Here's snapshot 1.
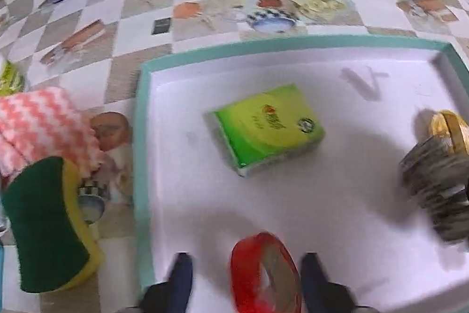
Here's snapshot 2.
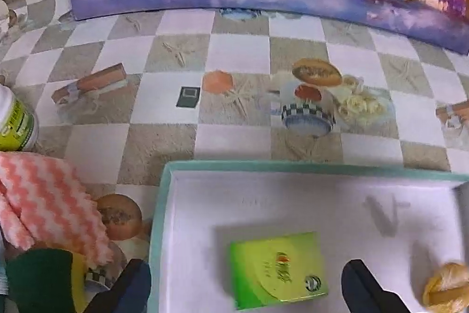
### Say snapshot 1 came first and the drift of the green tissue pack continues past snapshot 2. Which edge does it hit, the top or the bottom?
the bottom

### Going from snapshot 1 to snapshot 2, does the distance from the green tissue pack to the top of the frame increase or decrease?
increase

